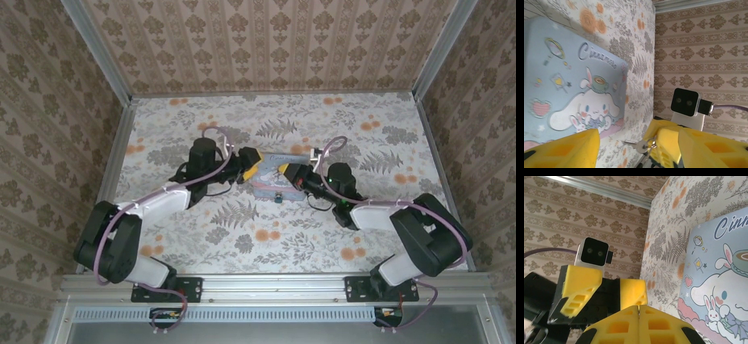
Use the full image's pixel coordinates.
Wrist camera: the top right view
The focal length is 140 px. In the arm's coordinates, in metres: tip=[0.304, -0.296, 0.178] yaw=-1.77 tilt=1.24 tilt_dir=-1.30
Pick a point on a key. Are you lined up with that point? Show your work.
Key: at (640, 147)
Where the gripper would land if lowered vertically: (553, 122)
Offset right in the picture ≈ 0.058 m
Offset up in the picture ≈ -0.038 m
Picture right, in the arm's axes = (cos(yaw), sin(yaw)) = (cos(-1.77), sin(-1.77)) = (-0.198, -0.980)
Picture up, in the arm's axes = (-sin(yaw), cos(yaw)) = (0.980, -0.198)
Move = offset right × picture right + offset up × picture up = 0.058 × (-0.198, -0.980) + (-0.038) × (0.980, -0.198) = (-0.049, -0.049) m
Goal = tip + move = (0.304, -0.296) + (-0.049, -0.049) = (0.255, -0.345) m
Distance to move = √((-0.049)² + (-0.049)²) = 0.069 m
Lined up (within 0.02 m)? 0.069 ≥ 0.02, so no
